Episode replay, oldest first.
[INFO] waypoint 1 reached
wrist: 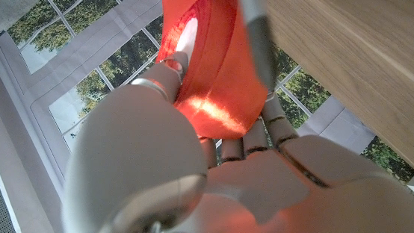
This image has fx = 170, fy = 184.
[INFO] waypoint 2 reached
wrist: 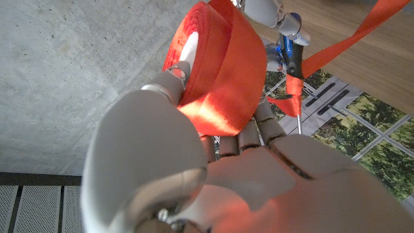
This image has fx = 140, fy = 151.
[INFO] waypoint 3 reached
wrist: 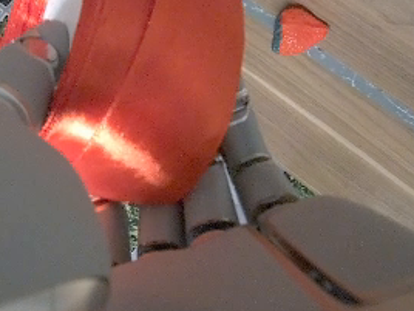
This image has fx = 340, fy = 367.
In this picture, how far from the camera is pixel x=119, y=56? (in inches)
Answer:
Roughly 3.6 inches.
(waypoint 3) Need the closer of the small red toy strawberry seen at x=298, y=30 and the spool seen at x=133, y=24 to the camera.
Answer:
The spool.
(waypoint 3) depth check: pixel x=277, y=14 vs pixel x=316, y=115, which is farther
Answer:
Pixel x=316, y=115.
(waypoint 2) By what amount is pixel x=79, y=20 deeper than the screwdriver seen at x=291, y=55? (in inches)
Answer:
Roughly 14.9 inches.
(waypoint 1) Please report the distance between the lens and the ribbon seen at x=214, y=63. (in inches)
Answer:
Roughly 3.9 inches.
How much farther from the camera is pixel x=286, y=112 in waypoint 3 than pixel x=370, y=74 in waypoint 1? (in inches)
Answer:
7.5 inches.
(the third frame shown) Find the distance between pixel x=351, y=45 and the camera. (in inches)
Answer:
Roughly 16.1 inches.
